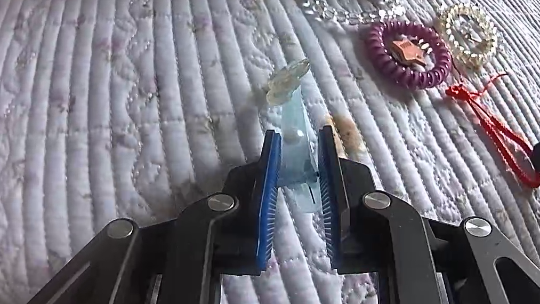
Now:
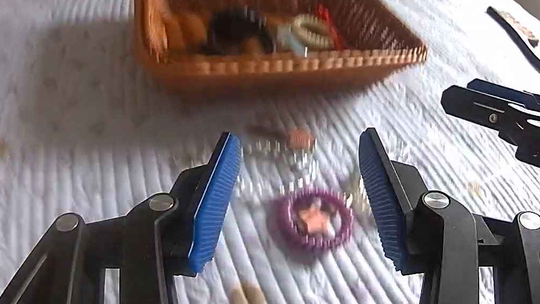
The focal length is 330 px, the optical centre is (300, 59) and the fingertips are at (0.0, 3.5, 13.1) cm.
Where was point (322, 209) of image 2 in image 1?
[415, 40]
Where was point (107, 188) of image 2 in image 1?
[162, 11]
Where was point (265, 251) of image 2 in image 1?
[357, 80]
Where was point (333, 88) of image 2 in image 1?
out of view
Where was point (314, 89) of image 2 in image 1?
out of view
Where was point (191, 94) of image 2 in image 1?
out of view
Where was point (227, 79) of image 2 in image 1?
out of view
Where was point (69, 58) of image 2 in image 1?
out of view
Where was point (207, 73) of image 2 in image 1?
out of view
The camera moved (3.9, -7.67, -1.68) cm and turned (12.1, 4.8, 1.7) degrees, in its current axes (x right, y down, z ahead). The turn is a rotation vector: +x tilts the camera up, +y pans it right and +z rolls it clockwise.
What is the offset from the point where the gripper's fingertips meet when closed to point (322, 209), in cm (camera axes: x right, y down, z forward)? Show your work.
Same point in image 1: (415, 40)
Lens distortion: too large to triangulate
Estimated depth ≈ 21.5 cm
Right of the camera ≈ 1.5 cm
Down from the camera ≈ 10.6 cm
From the fingertips = (right, down, depth) − fingertips = (1.5, 10.6, 21.5) − (0.0, 3.5, 13.1) = (1.5, 7.1, 8.4) cm
Would the fingertips close on that exact spot? no
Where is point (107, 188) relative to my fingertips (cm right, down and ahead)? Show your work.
Same point in image 1: (162, 11)
Lens distortion: too large to triangulate
Estimated depth ≈ 18.3 cm
Right of the camera ≈ -13.0 cm
Down from the camera ≈ 8.7 cm
From the fingertips = (right, down, depth) − fingertips = (-13.0, 8.7, 18.3) − (0.0, 3.5, 13.1) = (-13.0, 5.2, 5.2) cm
Would the fingertips close on that exact spot? no
